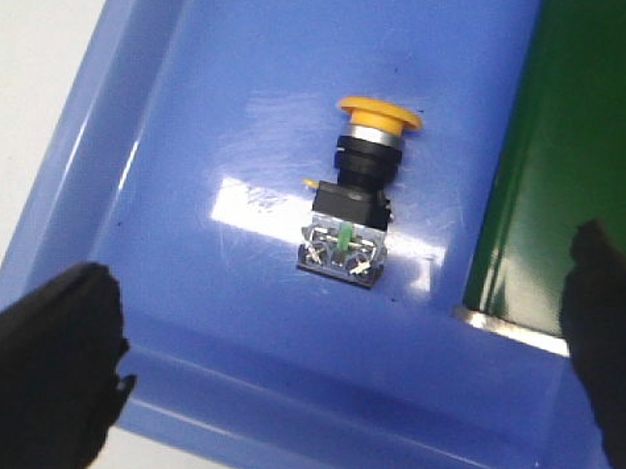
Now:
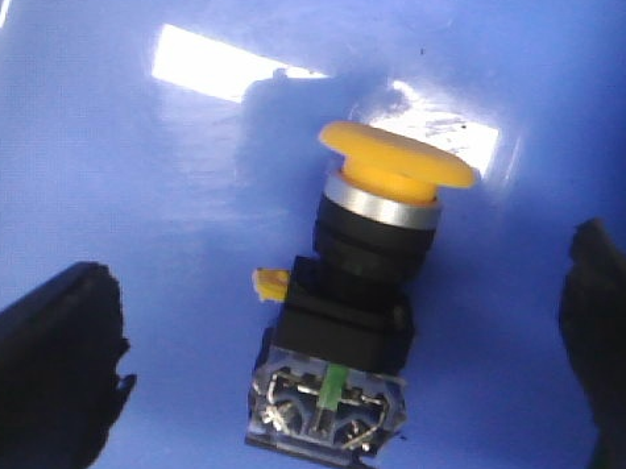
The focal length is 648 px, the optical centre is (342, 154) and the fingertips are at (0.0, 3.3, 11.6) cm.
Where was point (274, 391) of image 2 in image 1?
[313, 239]
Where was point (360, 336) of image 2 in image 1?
[359, 205]
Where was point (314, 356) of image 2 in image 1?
[334, 216]
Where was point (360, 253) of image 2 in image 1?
[360, 160]
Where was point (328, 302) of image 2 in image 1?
[342, 188]
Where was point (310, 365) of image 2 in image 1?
[332, 223]
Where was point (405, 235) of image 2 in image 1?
[385, 149]
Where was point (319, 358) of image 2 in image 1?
[337, 218]
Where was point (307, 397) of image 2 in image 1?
[331, 242]
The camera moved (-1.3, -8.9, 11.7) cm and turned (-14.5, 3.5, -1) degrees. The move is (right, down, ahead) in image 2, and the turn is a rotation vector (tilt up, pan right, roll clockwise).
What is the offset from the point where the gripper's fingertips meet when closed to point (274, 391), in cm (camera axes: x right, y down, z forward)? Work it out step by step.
In image 1: (313, 239)
Lens distortion: small
Corrected for the turn = (313, 239) rotated by (14.5, -3.5, 1) degrees = (273, 73)
Parallax in y = 73 - 391 = -318 px
Pixels from centre = 73 - 154 = -81 px
Depth = (focal length × move down - pixels from centre × move ahead) / parallax = (648 × (-8.9) - (-81) × 11.7) / (-318) = (-5767.2 - (-947.7)) / (-318) = -4819.5 / (-318) = 15.2 cm
Right of the camera = (x - centre x) × depth / focal length = (274 - 342) × 15.2 / 648 = -1.6 cm
Down from the camera = (y - centre y) × depth / focal length = (391 - 154) × 15.2 / 648 = 5.6 cm
Offset = (right, down, depth) - fingertips = (-1.6, 5.6, 15.2) - (0.0, 3.3, 11.6) = (-1.6, 2.3, 3.6) cm
Between the fingers? no
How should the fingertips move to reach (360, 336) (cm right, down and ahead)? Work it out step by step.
In image 1: (359, 205)
Lens distortion: small
Corrected for the turn = (359, 205) rotated by (14.5, -3.5, 1) degrees = (320, 40)
Parallax in y = 40 - 336 = -296 px
Pixels from centre = 40 - 154 = -114 px
Depth = (focal length × move down - pixels from centre × move ahead) / parallax = (648 × (-8.9) - (-114) × 11.7) / (-296) = (-5767.2 - (-1333.8)) / (-296) = -4433.4 / (-296) = 15.0 cm
Right of the camera = (x - centre x) × depth / focal length = (360 - 342) × 15.0 / 648 = 0.4 cm
Down from the camera = (y - centre y) × depth / focal length = (336 - 154) × 15.0 / 648 = 4.2 cm
Offset = (right, down, depth) - fingertips = (0.4, 4.2, 15.0) - (0.0, 3.3, 11.6) = (0.4, 0.9, 3.4) cm
Between the fingers? no
